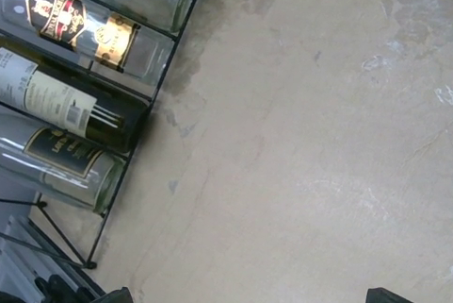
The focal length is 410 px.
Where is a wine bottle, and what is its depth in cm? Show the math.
Position in the image: (26, 81)
Edges: (8, 105), (35, 51)
Size in the image = sqrt((35 - 8)**2 + (105 - 51)**2) = 60 px
True size ~ 7.4 cm
Depth = focal length * true size / size in the image = 410 * 7.4 / 60 = 50.6 cm
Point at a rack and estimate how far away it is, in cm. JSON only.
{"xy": [79, 263], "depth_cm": 60.7}
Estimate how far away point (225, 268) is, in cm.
44.7
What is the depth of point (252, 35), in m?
0.473
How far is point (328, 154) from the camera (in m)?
0.392
